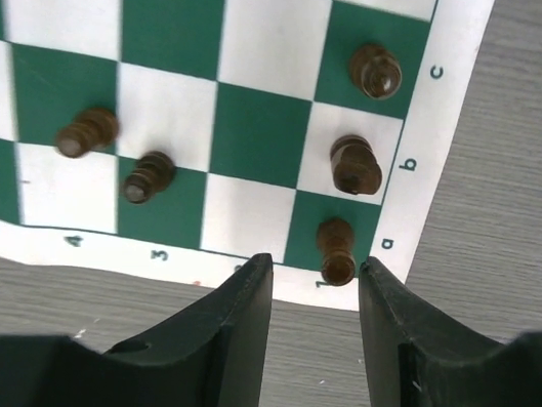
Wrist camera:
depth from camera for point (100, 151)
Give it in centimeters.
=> 18.7 centimeters
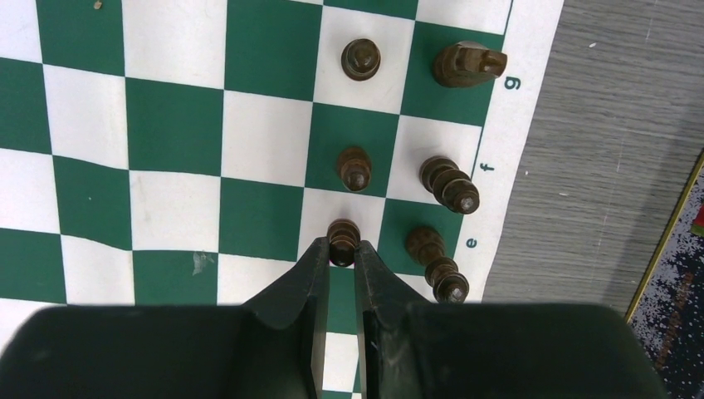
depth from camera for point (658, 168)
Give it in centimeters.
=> 16.4 centimeters
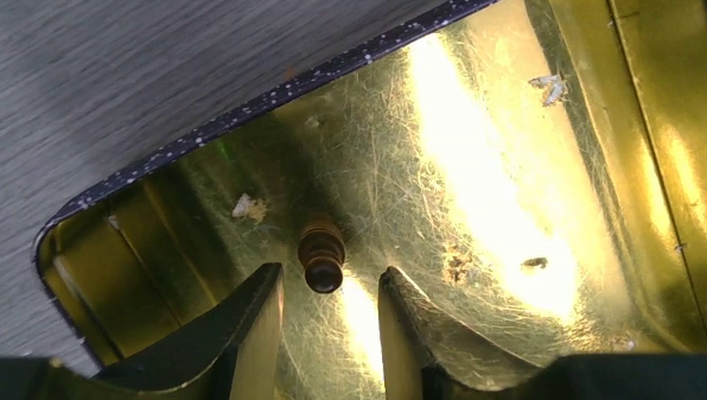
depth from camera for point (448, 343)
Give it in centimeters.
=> 8.7 centimeters
